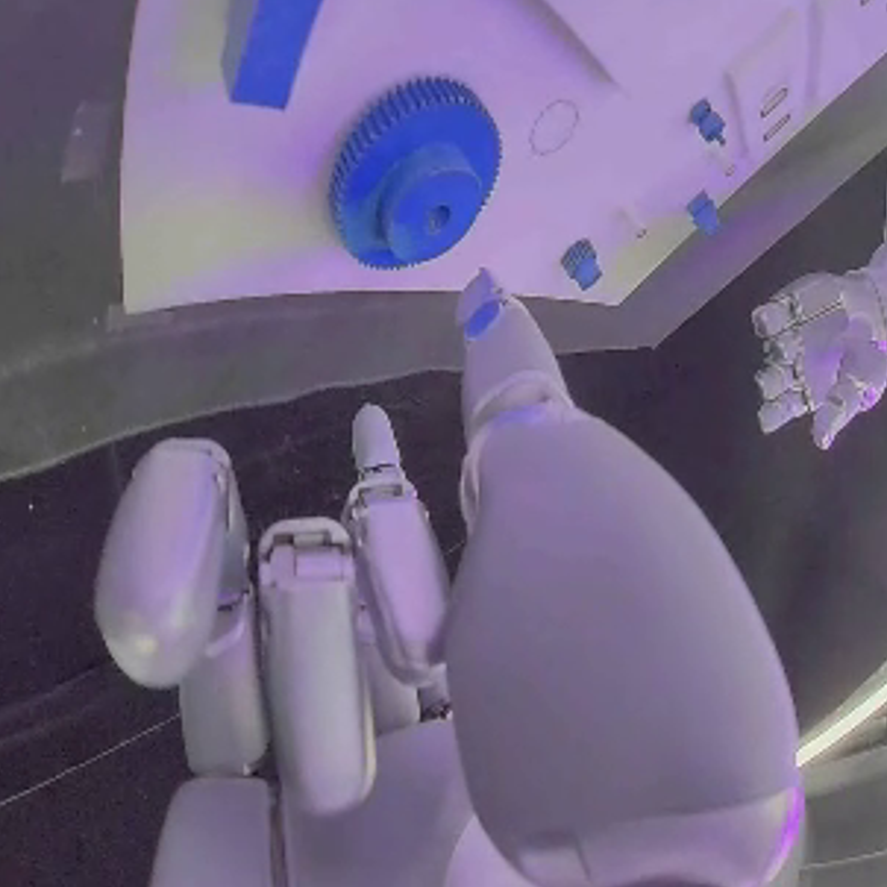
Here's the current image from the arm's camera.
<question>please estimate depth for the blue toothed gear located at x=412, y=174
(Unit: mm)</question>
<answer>Roughly 99 mm</answer>
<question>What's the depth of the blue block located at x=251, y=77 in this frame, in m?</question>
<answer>Roughly 0.050 m</answer>
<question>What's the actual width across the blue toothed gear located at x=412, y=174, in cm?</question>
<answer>Roughly 5.4 cm</answer>
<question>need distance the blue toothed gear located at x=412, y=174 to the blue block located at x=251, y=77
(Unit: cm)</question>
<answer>Roughly 5.5 cm</answer>
